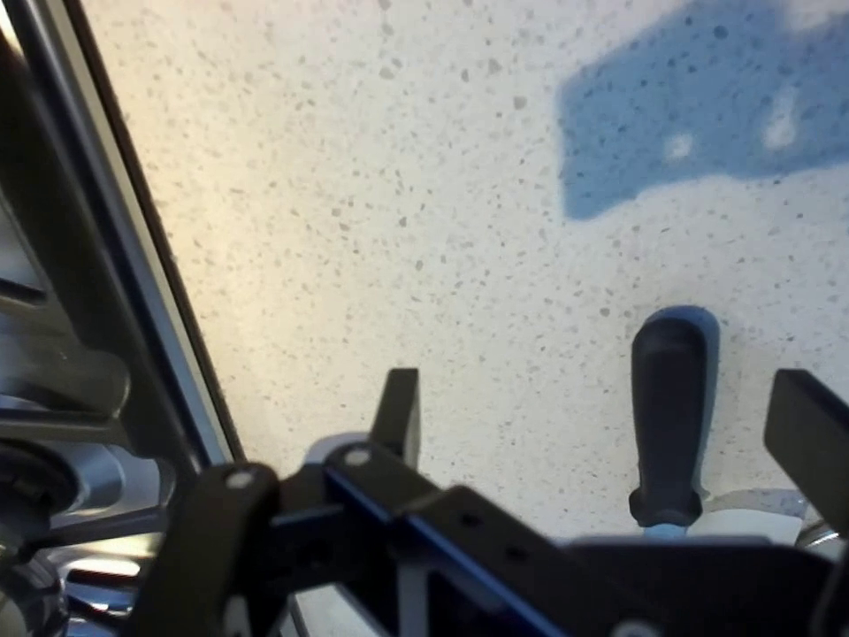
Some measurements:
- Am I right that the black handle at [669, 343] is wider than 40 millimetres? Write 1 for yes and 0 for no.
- 0
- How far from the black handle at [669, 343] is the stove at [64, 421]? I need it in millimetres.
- ~243 millimetres.
